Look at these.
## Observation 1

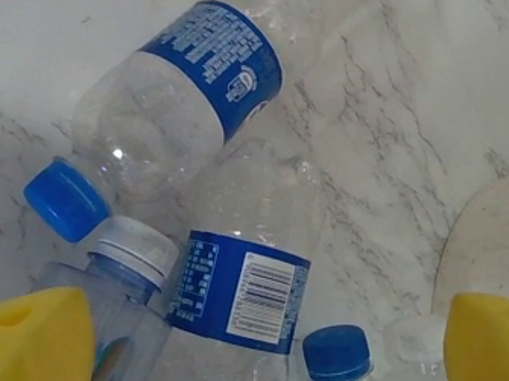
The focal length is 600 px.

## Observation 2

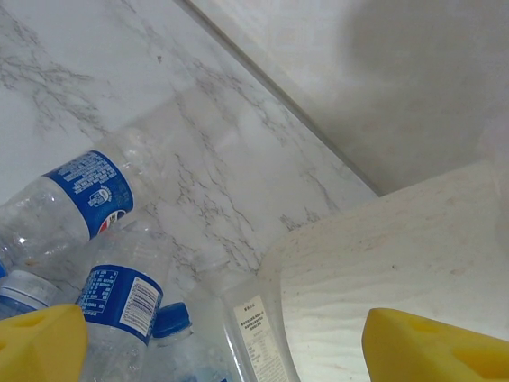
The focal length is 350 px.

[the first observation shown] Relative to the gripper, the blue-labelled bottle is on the left.
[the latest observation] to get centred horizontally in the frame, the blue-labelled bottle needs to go right.
